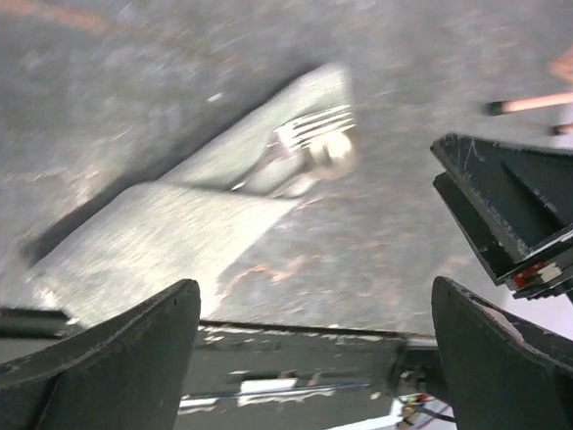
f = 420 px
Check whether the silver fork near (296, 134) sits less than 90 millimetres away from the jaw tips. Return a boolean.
False
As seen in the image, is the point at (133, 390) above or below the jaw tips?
Below
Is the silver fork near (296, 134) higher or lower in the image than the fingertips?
Higher
